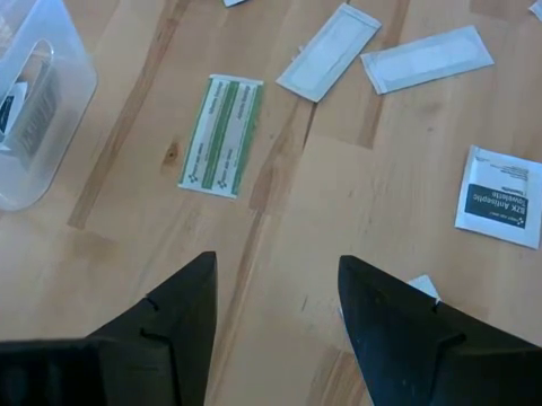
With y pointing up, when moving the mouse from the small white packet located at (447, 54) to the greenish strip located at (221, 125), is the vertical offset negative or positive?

negative

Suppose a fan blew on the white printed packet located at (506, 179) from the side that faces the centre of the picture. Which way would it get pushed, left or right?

right

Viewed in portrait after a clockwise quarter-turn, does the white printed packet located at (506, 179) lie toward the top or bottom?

bottom

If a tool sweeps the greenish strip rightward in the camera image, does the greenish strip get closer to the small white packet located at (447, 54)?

yes

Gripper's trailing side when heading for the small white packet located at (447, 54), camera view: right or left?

left

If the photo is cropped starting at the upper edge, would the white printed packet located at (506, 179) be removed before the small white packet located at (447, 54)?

no

